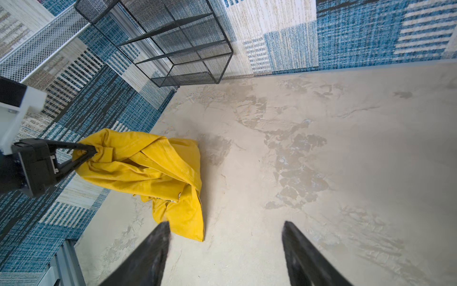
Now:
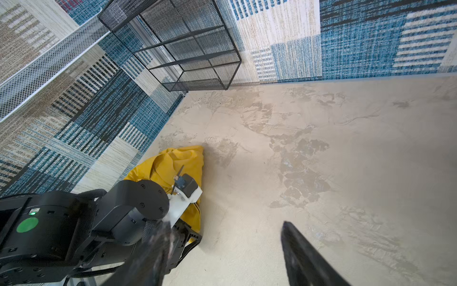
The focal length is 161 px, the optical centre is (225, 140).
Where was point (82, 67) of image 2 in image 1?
[62, 64]
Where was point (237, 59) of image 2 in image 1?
[228, 50]
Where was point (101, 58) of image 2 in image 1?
[82, 53]
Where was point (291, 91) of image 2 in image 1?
[286, 83]
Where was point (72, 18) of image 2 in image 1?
[47, 9]
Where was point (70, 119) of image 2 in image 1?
[52, 119]
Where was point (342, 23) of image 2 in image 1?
[340, 7]
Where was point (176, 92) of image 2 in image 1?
[167, 88]
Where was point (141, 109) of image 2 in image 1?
[131, 107]
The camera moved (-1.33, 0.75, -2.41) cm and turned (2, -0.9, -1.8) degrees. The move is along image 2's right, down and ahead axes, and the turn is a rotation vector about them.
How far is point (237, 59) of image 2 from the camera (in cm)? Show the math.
Match in image 1: (228, 50)
Lens distortion: small, but non-square pixels can throw off triangulation
Estimated depth ≈ 53.7 cm
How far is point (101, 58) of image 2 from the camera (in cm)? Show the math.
Match in image 1: (82, 53)
Lens distortion: small
With the camera's turn undone = (82, 53) rotated by (-2, 0.9, 1.8) degrees = (92, 57)
Shift in x = 92 - 101 = -9 px, too small to triangulate
Estimated depth ≈ 58.8 cm
